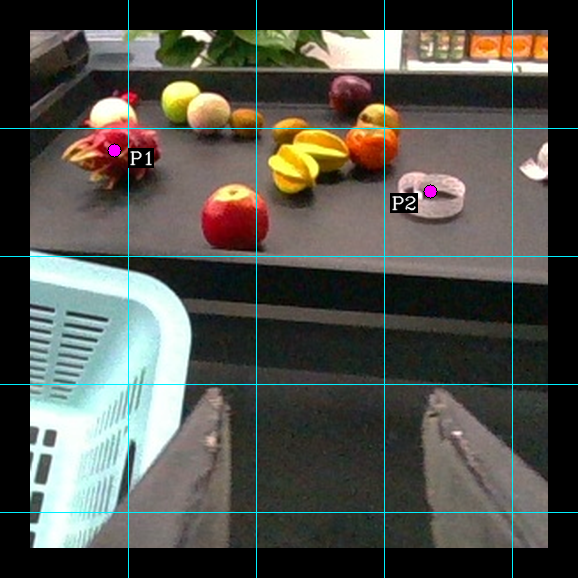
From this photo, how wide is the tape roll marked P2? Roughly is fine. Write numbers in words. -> ten centimetres
